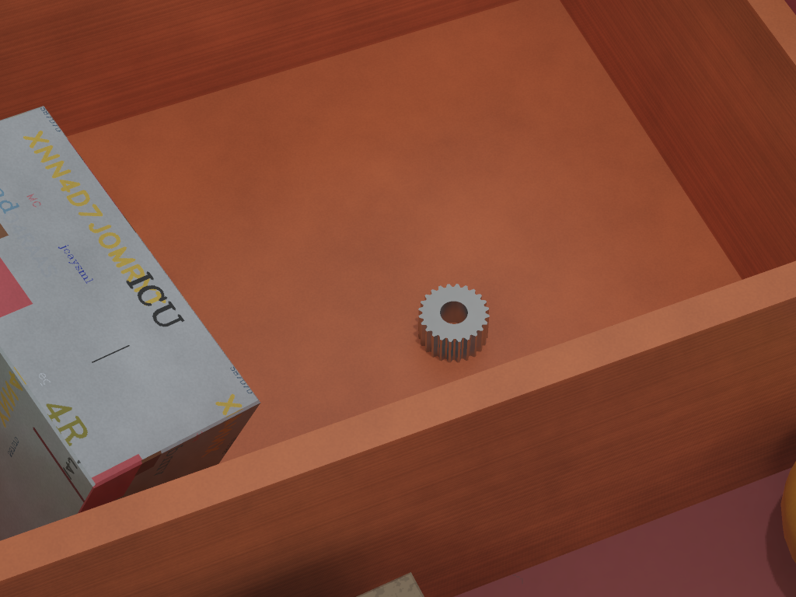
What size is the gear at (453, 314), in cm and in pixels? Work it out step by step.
Real span ≈ 2.7 cm
Endpoints: (453, 286), (453, 359)
Apparent span = 359 - 286 = 73 px
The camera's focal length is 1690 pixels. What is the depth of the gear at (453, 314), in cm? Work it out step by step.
Distance from the camera = focal length * real span / apparent span = 1690 * 2.7 / 73 = 62.5 cm
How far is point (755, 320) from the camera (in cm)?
50.6
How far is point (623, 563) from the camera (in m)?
0.586
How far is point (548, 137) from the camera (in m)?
0.693
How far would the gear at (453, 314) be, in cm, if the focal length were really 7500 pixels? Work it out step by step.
Distance from the camera = focal length * real span / apparent span = 7500 * 2.7 / 73 = 277.4 cm
